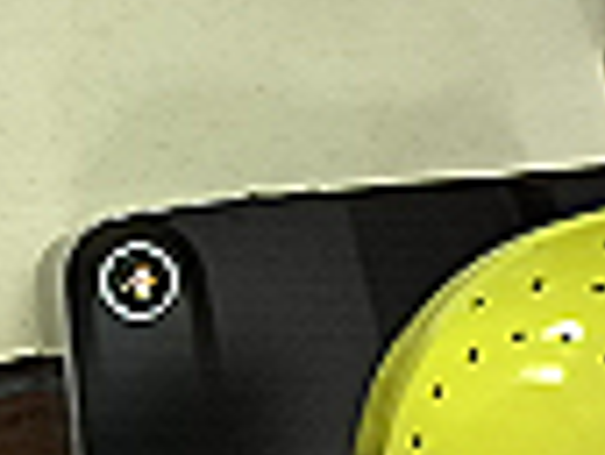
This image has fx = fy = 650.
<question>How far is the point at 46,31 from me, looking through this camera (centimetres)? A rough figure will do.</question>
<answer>I'd estimate 70 centimetres.</answer>
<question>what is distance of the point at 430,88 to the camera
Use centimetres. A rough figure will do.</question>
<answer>About 86 centimetres from the camera.</answer>
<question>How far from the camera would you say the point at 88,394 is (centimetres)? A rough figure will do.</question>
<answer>Its depth is about 43 centimetres.</answer>
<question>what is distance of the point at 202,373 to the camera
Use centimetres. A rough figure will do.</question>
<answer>45 centimetres or so.</answer>
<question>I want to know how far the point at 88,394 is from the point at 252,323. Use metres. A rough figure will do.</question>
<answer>It's about 0.12 metres.</answer>
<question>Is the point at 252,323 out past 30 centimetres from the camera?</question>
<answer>yes</answer>
